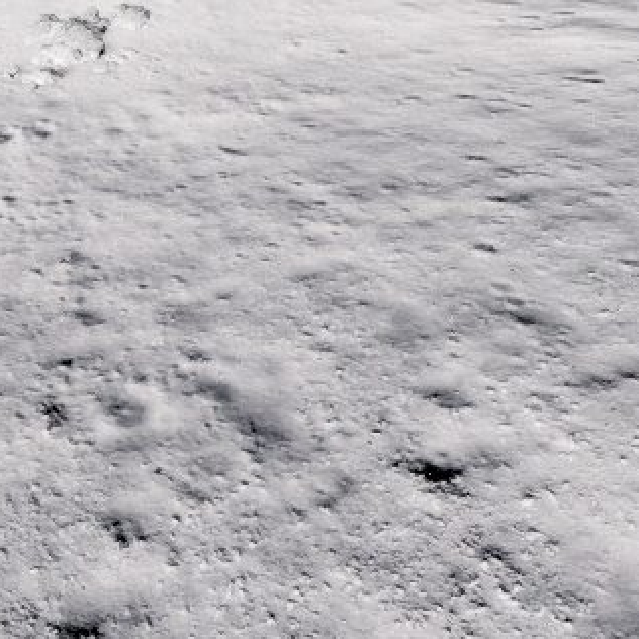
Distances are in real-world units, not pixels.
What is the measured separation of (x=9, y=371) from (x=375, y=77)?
11909mm

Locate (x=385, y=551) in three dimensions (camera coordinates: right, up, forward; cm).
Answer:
(61, -226, 731)

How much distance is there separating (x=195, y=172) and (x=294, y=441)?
25.7 feet

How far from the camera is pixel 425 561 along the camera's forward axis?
7.21 meters

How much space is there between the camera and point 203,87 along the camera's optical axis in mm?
17571

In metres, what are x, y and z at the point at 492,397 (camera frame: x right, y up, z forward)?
(2.09, -0.87, 8.67)

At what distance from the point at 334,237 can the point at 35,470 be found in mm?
6094

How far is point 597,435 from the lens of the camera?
8148 mm

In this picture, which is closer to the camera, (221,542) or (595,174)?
(221,542)

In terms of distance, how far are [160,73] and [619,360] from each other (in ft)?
49.5

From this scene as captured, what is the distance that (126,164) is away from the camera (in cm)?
1479

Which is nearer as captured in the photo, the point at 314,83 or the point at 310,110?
the point at 310,110

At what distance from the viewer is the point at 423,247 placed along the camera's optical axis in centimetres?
1112

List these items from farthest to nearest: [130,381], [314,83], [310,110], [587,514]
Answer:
1. [314,83]
2. [310,110]
3. [130,381]
4. [587,514]

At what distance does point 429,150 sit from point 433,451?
24.6ft

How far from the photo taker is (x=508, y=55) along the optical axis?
16.7m

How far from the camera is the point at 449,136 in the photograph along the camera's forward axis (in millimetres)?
13954

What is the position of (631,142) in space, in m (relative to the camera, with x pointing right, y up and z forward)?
(6.02, 3.52, 12.87)

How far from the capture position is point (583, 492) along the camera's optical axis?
7.66m

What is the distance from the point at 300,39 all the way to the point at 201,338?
12.9 meters

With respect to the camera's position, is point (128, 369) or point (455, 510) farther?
point (128, 369)

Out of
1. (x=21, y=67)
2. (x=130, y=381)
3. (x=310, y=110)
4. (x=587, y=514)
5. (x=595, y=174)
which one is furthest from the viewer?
(x=21, y=67)

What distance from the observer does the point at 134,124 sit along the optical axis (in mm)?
16408
